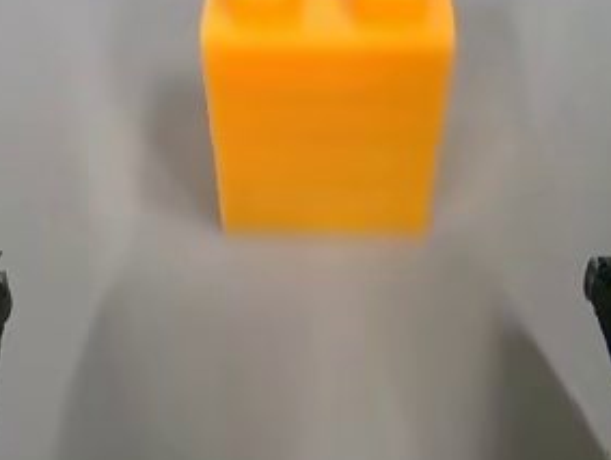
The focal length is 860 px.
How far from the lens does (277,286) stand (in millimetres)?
121

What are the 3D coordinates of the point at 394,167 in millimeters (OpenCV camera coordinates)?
(11, -8, 113)

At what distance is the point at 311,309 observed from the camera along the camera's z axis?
11.8cm

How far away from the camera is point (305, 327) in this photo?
0.12m

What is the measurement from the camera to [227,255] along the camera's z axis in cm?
12.4

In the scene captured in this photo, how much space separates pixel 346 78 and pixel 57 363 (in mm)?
54

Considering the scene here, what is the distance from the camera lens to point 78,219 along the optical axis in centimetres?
12.9

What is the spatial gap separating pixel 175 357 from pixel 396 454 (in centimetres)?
3.1

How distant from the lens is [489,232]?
0.413 ft

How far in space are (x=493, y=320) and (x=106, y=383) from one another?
0.172 feet

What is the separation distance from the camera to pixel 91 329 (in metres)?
0.12

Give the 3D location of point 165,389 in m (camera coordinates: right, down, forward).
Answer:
(-0.019, 0.021, 0.111)

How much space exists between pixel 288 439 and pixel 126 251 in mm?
38

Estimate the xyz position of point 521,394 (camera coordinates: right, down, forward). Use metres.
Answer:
(0.027, 0.021, 0.110)

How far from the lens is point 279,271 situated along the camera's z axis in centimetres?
12.2

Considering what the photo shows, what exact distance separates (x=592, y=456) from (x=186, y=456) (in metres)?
0.05

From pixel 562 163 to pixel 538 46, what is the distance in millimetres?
25

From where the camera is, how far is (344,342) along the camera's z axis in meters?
0.12
